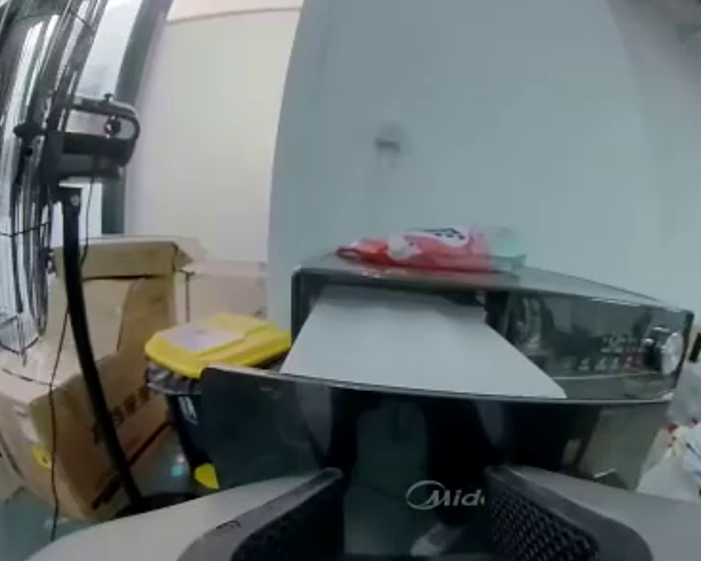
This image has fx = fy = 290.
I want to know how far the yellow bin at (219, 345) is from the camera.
The yellow bin at (219, 345) sits about 0.776 m away.
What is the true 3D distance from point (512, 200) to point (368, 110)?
That's roughly 0.591 m.
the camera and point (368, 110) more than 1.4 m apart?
No.
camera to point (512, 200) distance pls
0.946 m.
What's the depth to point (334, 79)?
Looks like 0.918 m.
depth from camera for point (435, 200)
I'd estimate 0.966 m.
